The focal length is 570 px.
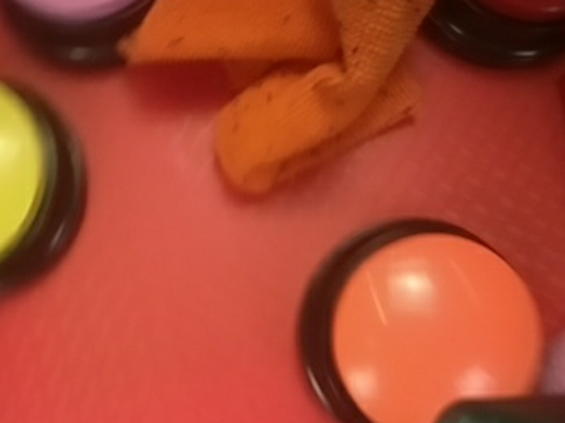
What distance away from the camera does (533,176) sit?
247 mm

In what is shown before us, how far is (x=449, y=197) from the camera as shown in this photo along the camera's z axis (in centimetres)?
24.3

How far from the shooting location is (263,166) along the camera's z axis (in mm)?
221

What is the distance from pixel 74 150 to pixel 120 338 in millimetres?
80

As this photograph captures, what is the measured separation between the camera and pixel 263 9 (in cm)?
22.3

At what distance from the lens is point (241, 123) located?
22.1 centimetres

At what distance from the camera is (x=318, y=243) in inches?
9.30

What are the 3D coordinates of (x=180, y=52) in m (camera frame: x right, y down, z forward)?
(-0.039, -0.062, 0.222)

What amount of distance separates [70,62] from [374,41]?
12.9 cm

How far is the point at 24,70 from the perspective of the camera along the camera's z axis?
24.5 cm

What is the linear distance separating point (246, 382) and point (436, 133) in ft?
0.426

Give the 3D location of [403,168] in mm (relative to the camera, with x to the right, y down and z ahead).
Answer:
(50, -18, 244)

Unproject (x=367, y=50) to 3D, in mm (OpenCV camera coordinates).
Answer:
(28, -53, 195)

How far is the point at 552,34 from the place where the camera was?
0.238 metres

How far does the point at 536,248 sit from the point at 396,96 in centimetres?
8.5

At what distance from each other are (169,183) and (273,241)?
5.0cm

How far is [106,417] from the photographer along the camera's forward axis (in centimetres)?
21.6

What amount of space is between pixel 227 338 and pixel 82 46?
0.446 ft
